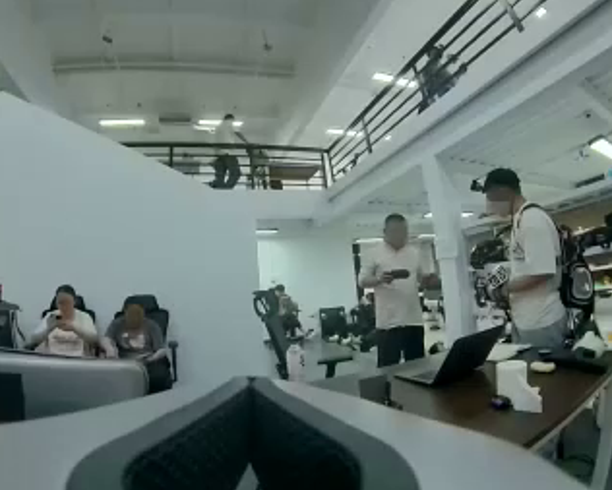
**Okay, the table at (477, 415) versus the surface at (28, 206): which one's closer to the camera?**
the table at (477, 415)

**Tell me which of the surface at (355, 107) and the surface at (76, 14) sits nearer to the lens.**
the surface at (76, 14)

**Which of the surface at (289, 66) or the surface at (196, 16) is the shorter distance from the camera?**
the surface at (196, 16)

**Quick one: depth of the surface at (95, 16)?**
3.56m

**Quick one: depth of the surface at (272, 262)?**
5.62m

